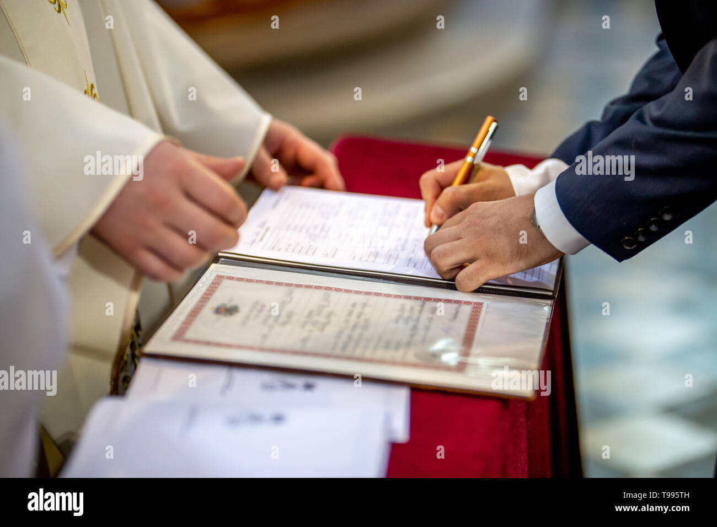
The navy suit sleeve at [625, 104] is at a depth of 0.979 meters.
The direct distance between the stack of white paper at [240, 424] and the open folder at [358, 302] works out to 0.174 meters.
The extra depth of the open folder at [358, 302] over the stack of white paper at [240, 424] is 0.126 meters.
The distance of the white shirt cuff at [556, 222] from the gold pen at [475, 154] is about 0.155 meters.
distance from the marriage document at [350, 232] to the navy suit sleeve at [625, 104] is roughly 0.317 meters
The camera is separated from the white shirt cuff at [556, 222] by 0.833 meters.
